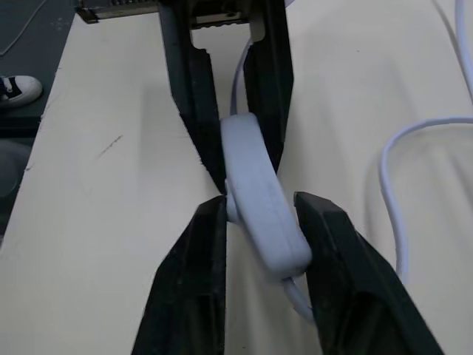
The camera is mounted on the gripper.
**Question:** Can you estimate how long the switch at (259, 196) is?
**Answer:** 0.055 metres

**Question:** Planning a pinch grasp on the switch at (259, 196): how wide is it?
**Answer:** 0.018 metres

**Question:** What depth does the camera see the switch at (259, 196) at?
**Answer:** 0.084 metres

